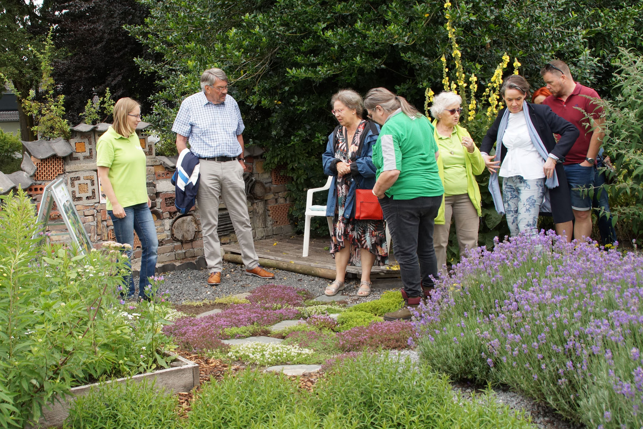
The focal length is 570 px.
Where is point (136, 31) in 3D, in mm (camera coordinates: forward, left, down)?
(10344, 3370, -3338)

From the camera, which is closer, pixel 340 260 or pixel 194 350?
pixel 194 350

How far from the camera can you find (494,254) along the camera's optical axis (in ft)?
12.3

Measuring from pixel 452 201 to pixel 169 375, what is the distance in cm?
327

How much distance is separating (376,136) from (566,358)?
339 centimetres

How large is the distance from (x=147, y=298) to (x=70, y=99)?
11965mm

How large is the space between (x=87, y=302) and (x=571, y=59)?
7.92 m

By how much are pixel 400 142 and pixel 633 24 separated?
6.04m

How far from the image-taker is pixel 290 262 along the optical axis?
7.52 meters

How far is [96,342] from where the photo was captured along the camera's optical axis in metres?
2.82

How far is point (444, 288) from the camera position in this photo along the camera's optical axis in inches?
162

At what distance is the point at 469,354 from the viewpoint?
3043 mm

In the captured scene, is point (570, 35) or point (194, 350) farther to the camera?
point (570, 35)

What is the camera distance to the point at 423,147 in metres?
4.61

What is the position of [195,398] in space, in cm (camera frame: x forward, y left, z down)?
(300, 67, 97)

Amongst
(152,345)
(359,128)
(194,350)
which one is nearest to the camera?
(152,345)

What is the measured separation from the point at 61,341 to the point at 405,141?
2.94 m

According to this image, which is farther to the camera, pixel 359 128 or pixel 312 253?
pixel 312 253

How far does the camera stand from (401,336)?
3943 mm

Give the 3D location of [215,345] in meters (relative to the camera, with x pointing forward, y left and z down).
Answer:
(3.99, 0.75, 0.92)

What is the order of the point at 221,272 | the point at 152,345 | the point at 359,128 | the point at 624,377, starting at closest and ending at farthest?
the point at 624,377 → the point at 152,345 → the point at 359,128 → the point at 221,272

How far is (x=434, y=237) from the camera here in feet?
18.2

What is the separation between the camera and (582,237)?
396cm
